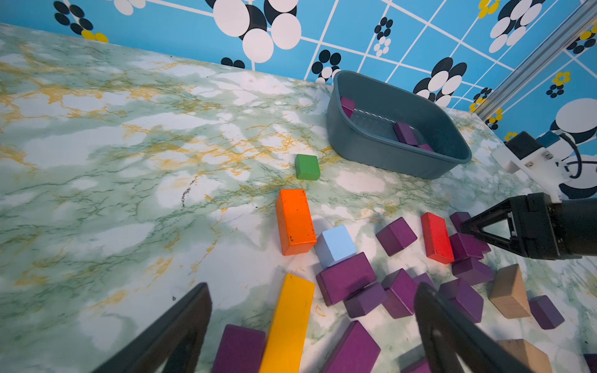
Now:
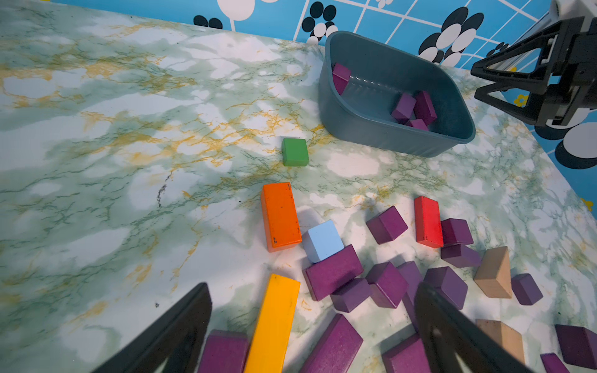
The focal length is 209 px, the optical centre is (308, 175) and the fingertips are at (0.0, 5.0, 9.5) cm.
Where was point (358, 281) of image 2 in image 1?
[372, 286]
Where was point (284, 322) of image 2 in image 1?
[300, 322]
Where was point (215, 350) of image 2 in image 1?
[233, 343]
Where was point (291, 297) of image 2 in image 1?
[306, 298]
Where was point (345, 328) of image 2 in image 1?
[361, 334]
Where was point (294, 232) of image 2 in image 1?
[309, 233]
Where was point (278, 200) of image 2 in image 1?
[294, 203]
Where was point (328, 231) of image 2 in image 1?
[342, 234]
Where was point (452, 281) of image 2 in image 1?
[466, 293]
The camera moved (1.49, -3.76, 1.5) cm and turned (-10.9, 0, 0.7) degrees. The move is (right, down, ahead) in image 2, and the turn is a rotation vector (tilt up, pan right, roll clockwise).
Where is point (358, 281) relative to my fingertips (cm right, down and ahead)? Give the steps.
Same point in image 1: (372, 286)
Lens distortion: small
Without the rotation = (372, 286) rotated by (10.9, 0, -0.7) degrees = (368, 238)
Disparity in y = 238 − 281 = -43 px
Pixels from centre = 238 − 175 = 63 px
Depth = (focal length × move down − pixels from centre × move ahead) ÷ disparity = (209 × (-3.76) − 63 × 1.5) ÷ (-43) = (-785.84 − 94.5) ÷ (-43) = -880.34 ÷ (-43) = 20.5 cm
Right of the camera ≈ 4.9 cm
Down from the camera ≈ 9.8 cm
Offset = (right, down, depth) − fingertips = (4.9, 9.8, 20.5) − (0.0, 5.0, 9.5) = (4.9, 4.8, 11.0) cm
Would closing now pinch that exact spot? no
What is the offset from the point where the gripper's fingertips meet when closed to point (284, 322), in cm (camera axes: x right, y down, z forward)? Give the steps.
Same point in image 1: (300, 322)
Lens distortion: small
Without the rotation = (300, 322) rotated by (10.9, 0, -0.7) degrees = (302, 269)
Disparity in y = 269 − 322 = -53 px
Pixels from centre = 269 − 175 = 94 px
Depth = (focal length × move down − pixels from centre × move ahead) ÷ disparity = (209 × (-3.76) − 94 × 1.5) ÷ (-53) = (-785.84 − 141) ÷ (-53) = -926.84 ÷ (-53) = 17.5 cm
Right of the camera ≈ -2.0 cm
Down from the camera ≈ 11.6 cm
Offset = (right, down, depth) − fingertips = (-2.0, 11.6, 17.5) − (0.0, 5.0, 9.5) = (-2.0, 6.6, 8.0) cm
Would closing now pinch that exact spot? no
